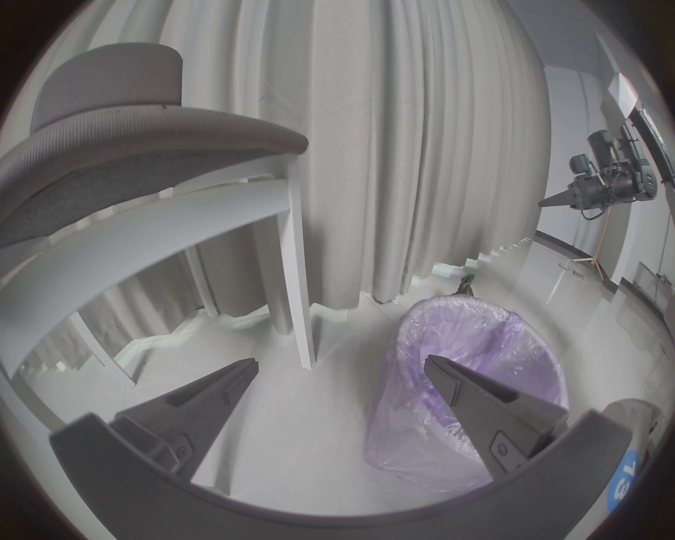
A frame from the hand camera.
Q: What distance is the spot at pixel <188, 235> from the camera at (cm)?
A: approximately 11.1 cm
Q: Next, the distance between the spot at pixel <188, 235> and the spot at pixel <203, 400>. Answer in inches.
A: approximately 4.5 in
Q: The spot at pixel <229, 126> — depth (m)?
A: approximately 0.094 m
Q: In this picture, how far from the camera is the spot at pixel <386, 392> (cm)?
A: approximately 15.4 cm
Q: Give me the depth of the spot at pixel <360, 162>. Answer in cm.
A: approximately 36.5 cm
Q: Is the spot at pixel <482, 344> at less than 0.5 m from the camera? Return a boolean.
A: true
